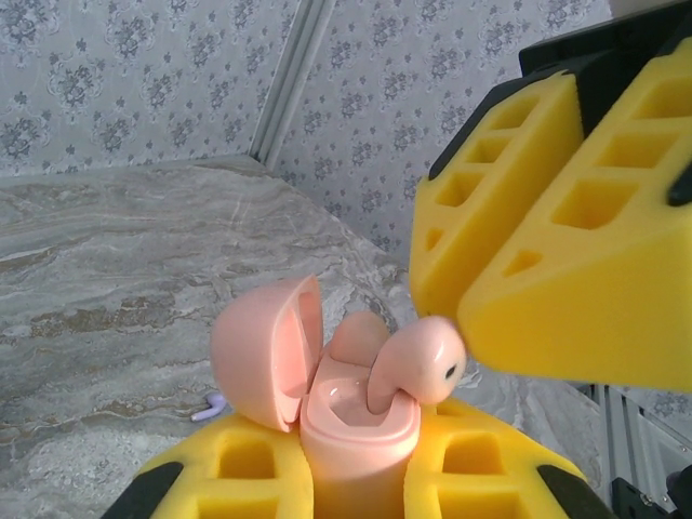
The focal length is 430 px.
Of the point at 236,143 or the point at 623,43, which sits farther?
the point at 236,143

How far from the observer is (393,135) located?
0.737 m

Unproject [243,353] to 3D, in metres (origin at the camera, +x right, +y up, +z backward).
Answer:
(-0.017, -0.015, -0.067)

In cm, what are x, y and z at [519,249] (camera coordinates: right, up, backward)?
(2.8, 0.2, -7.1)

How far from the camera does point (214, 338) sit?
0.234 feet

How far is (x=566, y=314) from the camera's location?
0.065 m

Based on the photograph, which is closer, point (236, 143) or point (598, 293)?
point (598, 293)

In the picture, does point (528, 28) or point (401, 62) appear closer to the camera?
point (528, 28)

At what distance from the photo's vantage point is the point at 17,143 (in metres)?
0.472

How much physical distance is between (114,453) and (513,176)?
1.047ft

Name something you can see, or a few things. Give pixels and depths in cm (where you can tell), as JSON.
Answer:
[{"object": "charging case", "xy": [356, 426]}, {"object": "earbud", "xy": [417, 362], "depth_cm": 7.0}]

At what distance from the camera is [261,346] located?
0.066m

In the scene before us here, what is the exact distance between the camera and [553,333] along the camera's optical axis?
6.7 cm

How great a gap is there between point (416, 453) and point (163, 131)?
67.9 centimetres

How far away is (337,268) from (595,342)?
0.546 metres

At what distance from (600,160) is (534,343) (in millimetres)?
33

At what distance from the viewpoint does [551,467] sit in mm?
62

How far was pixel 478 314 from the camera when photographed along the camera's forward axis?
0.069 metres
